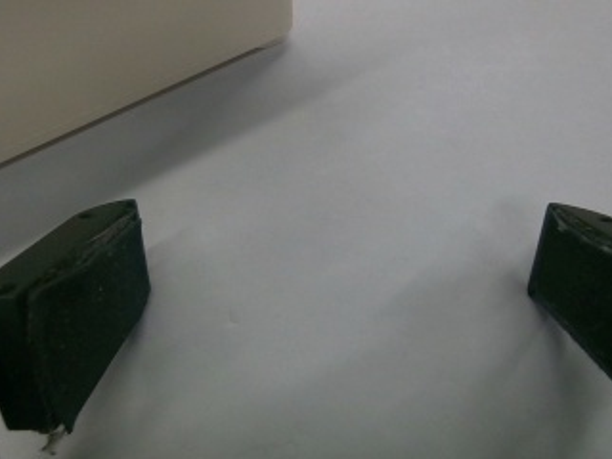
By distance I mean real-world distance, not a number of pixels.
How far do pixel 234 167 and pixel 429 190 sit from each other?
53 millimetres

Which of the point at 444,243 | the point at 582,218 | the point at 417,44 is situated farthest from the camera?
the point at 417,44

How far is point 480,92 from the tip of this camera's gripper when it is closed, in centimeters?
6.5

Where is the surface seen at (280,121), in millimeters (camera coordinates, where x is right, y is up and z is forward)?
(-7, 31, 119)

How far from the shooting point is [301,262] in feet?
0.334

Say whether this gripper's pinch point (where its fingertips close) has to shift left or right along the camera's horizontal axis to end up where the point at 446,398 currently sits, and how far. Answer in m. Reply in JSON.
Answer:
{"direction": "right", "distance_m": 0.019}

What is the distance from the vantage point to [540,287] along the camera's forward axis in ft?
0.296

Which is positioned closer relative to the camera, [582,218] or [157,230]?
[582,218]

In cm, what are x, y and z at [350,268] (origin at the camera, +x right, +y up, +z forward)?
(1.1, -1.0, 10.1)

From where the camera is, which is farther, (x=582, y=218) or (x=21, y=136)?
(x=21, y=136)

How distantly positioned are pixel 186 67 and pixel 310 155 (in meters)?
0.044

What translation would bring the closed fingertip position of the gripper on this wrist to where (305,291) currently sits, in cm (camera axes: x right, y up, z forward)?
(-1.1, -0.7, -1.4)

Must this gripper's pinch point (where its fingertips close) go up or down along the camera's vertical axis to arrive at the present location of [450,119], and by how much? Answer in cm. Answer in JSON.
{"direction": "up", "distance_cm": 4.0}

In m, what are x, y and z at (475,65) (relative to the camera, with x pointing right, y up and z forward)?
(0.053, 0.051, 0.129)

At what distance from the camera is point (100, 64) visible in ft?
0.341

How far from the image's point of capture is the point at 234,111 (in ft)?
0.394

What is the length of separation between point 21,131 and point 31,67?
18 mm

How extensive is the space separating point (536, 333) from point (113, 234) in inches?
3.71

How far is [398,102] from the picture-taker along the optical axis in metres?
0.122

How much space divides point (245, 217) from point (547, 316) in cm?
7.7

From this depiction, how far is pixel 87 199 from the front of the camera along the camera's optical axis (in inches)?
4.27

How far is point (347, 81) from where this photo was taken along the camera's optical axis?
0.411 feet

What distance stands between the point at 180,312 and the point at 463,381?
0.216ft

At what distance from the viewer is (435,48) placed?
0.131m

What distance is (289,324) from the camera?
3.78 inches

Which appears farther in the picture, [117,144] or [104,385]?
[117,144]

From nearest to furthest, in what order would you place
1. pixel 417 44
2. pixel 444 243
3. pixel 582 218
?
pixel 582 218
pixel 444 243
pixel 417 44
